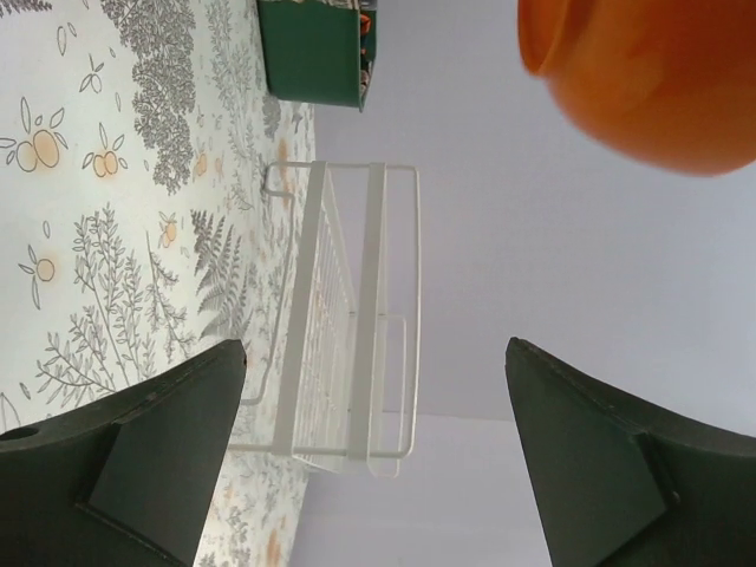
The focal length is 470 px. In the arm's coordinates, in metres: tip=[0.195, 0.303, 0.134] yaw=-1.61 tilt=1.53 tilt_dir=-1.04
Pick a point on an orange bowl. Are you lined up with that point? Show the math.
Orange bowl: pixel (652, 76)
Going straight down, the gripper lands at: (22, 339)
Gap right in the image ≈ -0.004 m
Gap up in the image ≈ 0.080 m
Image right, in the arm's axes = (cos(yaw), sin(yaw)) = (cos(-1.61), sin(-1.61)) = (-0.039, -0.999)
Image up, in the arm's axes = (-sin(yaw), cos(yaw)) = (0.999, -0.039)
Move = gap right · image right + gap up · image up = -0.004 · (-0.039, -0.999) + 0.080 · (0.999, -0.039) = (0.080, 0.001) m
Target = tip + move = (0.195, 0.303) + (0.080, 0.001) = (0.275, 0.304) m
Distance to move = √(0.080² + 0.001²) = 0.080 m
Lined up (within 0.02 m)? 0.080 ≥ 0.02, so no
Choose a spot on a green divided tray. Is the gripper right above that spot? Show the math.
Green divided tray: pixel (311, 36)
Going straight down, the gripper lands at: (22, 339)
Gap right in the image ≈ 0.285 m
Gap up in the image ≈ 0.148 m
Image right, in the arm's axes = (cos(yaw), sin(yaw)) = (cos(-1.61), sin(-1.61)) = (-0.039, -0.999)
Image up, in the arm's axes = (-sin(yaw), cos(yaw)) = (0.999, -0.039)
Move = gap right · image right + gap up · image up = 0.285 · (-0.039, -0.999) + 0.148 · (0.999, -0.039) = (0.137, -0.290) m
Target = tip + move = (0.195, 0.303) + (0.137, -0.290) = (0.332, 0.013) m
Distance to move = √(0.137² + (-0.290)²) = 0.321 m
Lined up (within 0.02 m)? 0.321 ≥ 0.02, so no
